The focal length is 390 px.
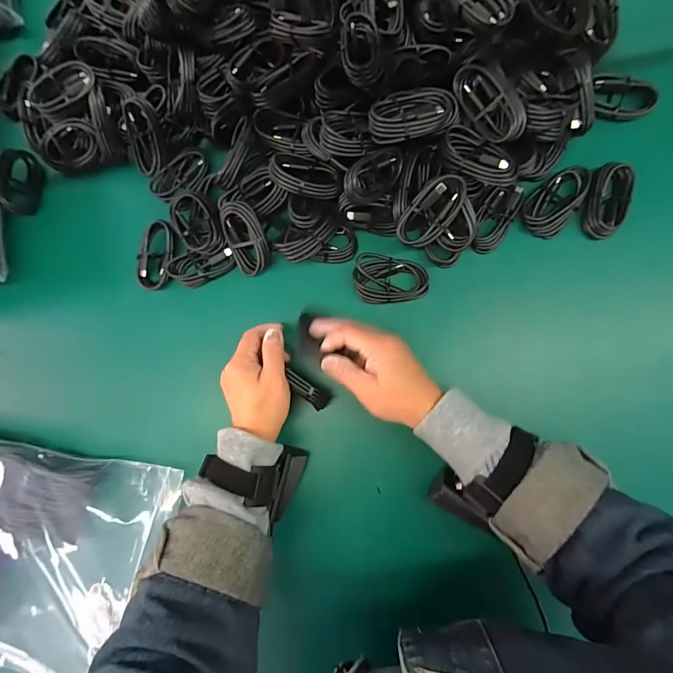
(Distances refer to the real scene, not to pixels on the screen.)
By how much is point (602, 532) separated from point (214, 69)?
56.2 centimetres

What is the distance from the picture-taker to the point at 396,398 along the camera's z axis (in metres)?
0.34

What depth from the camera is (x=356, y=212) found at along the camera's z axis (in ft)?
1.35

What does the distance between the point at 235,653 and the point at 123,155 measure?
51.3cm

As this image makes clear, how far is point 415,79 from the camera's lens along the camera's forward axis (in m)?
0.38

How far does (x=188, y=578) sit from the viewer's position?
0.28 m

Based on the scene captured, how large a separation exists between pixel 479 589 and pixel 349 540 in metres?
0.13

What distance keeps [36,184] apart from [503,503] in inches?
24.16

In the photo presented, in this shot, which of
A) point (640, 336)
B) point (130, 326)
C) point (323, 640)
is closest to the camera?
point (323, 640)

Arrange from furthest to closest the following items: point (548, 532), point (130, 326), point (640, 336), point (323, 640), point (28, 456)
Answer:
point (640, 336) → point (130, 326) → point (28, 456) → point (323, 640) → point (548, 532)

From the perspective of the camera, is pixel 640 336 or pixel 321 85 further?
pixel 640 336

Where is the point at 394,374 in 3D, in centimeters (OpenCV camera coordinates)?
(5.0, 3.3, 33.2)

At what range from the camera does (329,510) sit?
1.329ft

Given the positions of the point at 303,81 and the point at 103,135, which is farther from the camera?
the point at 103,135

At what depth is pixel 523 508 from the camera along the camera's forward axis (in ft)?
0.96

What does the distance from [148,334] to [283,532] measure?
0.32 m

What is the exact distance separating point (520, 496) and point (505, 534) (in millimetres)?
44

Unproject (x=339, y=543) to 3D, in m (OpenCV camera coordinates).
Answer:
(0.003, 0.211, 0.394)

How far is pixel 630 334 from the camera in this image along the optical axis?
66.6 centimetres

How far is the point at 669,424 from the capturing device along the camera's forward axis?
598 mm

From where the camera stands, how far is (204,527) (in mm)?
302

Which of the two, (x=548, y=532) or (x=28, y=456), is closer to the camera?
(x=548, y=532)

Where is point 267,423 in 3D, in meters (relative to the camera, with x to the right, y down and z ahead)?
(-0.063, 0.080, 0.353)
